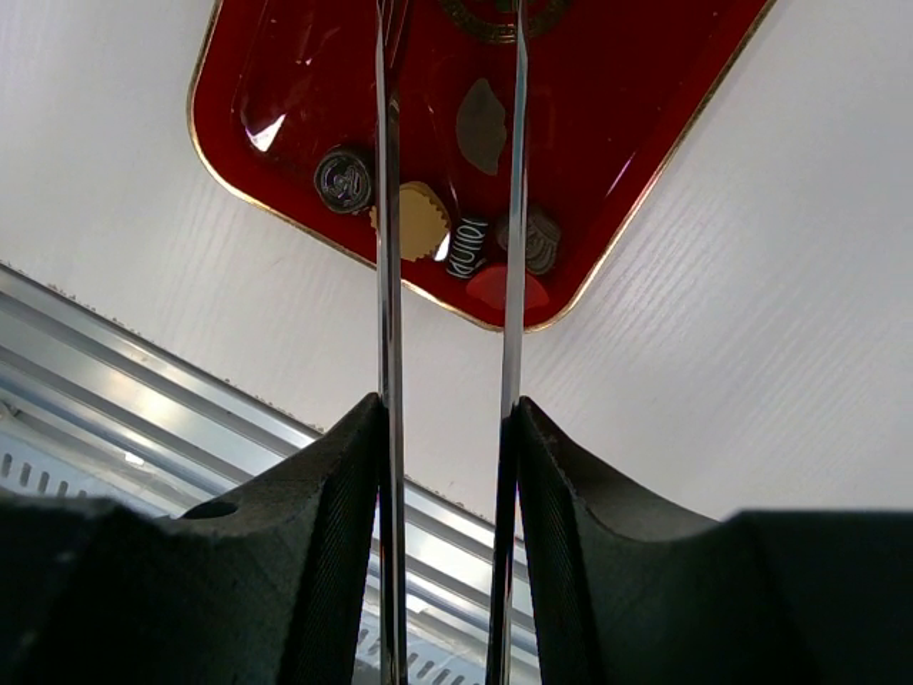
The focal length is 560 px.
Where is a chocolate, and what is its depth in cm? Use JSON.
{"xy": [344, 179], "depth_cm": 21.3}
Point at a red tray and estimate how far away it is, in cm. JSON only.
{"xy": [622, 70], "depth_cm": 20.3}
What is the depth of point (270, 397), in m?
0.273
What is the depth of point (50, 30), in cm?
22.0
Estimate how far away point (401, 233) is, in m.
0.214
